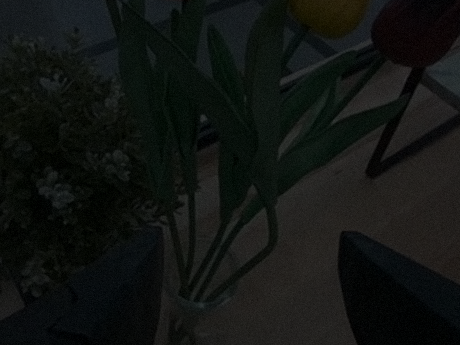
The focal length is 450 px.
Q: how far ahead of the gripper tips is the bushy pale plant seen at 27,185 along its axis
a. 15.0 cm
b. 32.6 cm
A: a.
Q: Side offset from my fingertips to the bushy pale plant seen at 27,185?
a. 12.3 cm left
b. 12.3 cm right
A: a.
